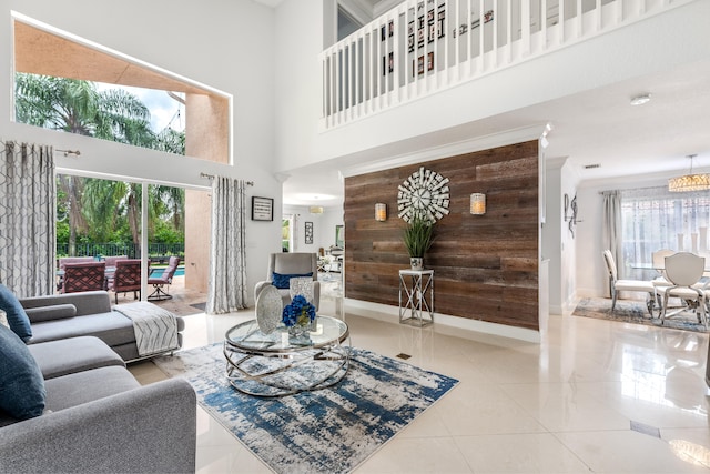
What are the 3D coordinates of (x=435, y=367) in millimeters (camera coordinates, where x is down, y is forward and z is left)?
(1187, 2855, -729)

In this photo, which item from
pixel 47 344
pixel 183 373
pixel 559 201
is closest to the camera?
pixel 47 344

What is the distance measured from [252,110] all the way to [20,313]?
4169 mm

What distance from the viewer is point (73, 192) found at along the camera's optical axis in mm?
3695

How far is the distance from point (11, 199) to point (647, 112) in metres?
6.41

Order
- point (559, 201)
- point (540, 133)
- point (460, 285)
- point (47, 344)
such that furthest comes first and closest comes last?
point (559, 201)
point (460, 285)
point (540, 133)
point (47, 344)

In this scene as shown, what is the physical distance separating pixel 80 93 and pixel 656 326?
795 centimetres

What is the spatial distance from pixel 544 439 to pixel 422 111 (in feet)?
10.6

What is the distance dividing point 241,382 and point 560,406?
2371 mm

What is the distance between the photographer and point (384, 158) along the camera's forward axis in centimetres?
477

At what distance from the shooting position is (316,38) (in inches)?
192

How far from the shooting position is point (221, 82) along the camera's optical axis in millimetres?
4918

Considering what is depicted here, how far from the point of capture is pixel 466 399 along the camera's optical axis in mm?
2305

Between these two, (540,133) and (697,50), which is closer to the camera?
(697,50)

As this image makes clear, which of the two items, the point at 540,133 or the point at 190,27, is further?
the point at 190,27

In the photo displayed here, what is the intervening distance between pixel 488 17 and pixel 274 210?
4.29 meters

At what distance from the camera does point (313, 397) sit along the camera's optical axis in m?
2.27

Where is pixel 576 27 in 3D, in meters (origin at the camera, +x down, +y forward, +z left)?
(-1.77, 2.66, -1.87)

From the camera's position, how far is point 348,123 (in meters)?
4.40

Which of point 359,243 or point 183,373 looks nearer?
point 183,373

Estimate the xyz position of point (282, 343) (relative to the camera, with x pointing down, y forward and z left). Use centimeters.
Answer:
(78, 231, 53)

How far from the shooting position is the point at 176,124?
4.73 metres

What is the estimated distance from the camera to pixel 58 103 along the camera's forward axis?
3662 mm
